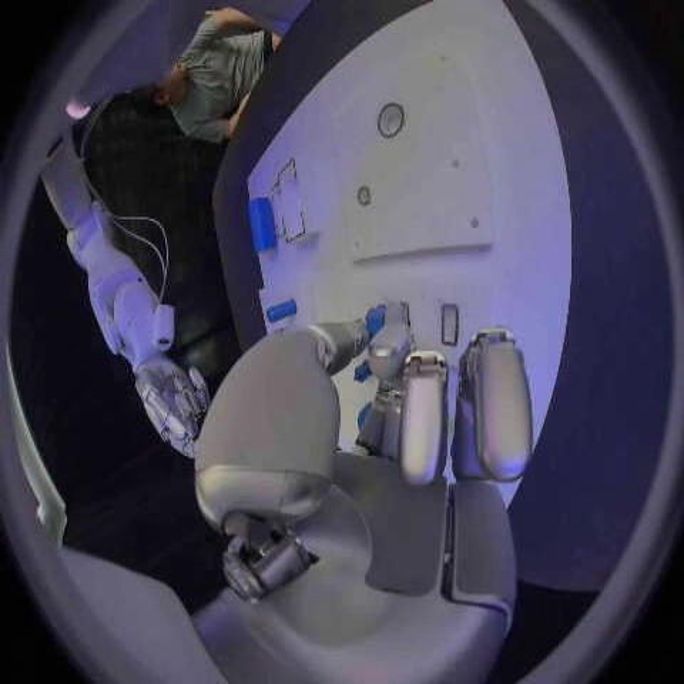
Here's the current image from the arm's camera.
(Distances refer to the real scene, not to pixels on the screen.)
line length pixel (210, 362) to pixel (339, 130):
1.042 m
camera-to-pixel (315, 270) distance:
0.208 m
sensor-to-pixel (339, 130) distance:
0.129 m
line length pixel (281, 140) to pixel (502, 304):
0.270 m
